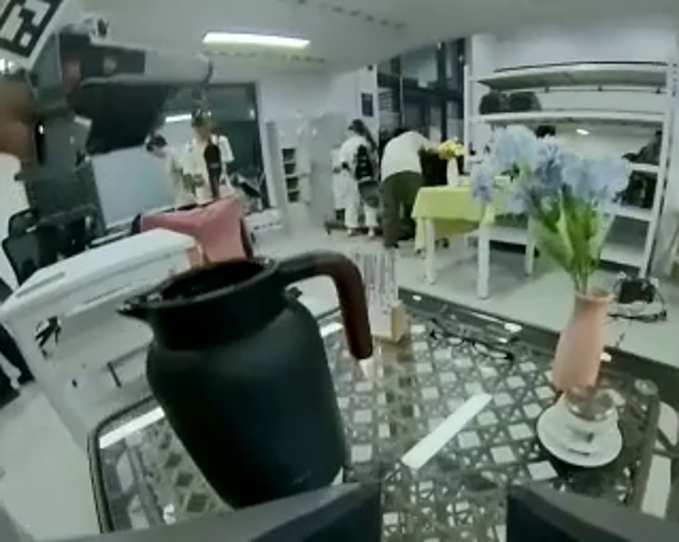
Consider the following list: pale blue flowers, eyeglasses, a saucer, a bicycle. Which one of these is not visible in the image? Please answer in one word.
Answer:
Bicycle
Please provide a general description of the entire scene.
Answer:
The image shows an indoor room in which a dark pitcher stands on a patterned table, together with a pink vase of flowers, a cup on a saucer and a pair of eyeglasses. In the background, several people are standing near tables covered with cloths, and white shelving stands against the wall. A ceiling light illuminates the room.
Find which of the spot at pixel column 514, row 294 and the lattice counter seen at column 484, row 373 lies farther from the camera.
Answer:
spot at pixel column 514, row 294
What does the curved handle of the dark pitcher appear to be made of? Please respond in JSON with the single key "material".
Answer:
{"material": "wood"}
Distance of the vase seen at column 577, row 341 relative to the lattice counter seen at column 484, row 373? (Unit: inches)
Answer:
5.5
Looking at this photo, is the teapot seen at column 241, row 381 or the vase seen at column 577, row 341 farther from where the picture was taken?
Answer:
vase
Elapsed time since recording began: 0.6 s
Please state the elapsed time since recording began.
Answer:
The elapsed time since recording began is 0.6 s.
